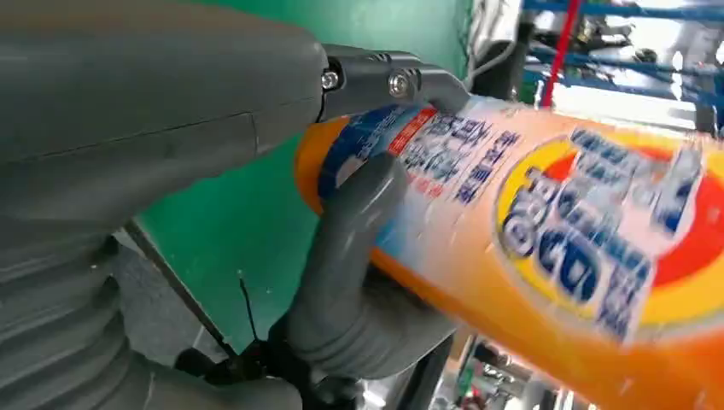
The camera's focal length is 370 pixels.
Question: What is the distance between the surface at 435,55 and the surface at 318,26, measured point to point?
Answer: A string stretched from the surface at 435,55 to the surface at 318,26 would measure 34 cm.

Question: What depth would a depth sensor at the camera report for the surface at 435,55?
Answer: The camera sees the surface at 435,55 at a depth of 66 cm.

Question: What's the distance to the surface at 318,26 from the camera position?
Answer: The distance from the camera to the surface at 318,26 is 38 cm.

